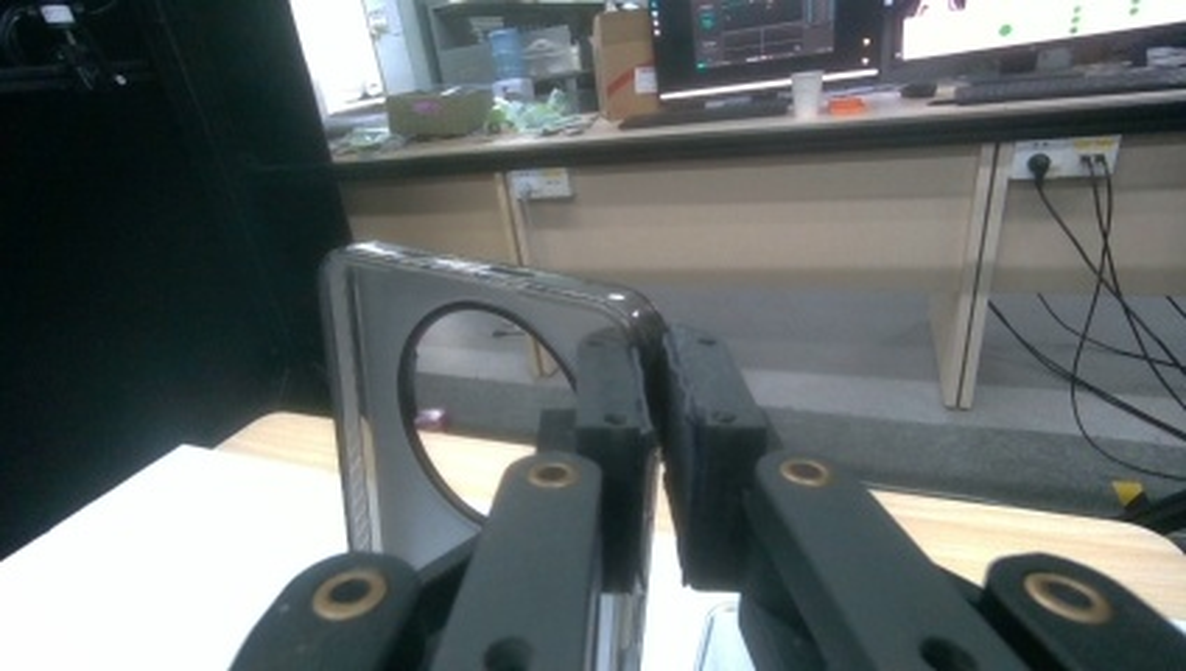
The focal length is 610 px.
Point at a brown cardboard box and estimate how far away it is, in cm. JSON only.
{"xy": [622, 62], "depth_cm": 173.2}
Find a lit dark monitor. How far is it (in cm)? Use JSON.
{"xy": [762, 43], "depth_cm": 160.8}
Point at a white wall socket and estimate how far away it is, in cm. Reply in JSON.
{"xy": [1067, 157], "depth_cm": 121.5}
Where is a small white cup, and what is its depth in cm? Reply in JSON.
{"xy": [806, 93], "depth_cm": 137.8}
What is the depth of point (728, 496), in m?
0.08
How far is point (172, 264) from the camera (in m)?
1.31
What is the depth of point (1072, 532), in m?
0.36
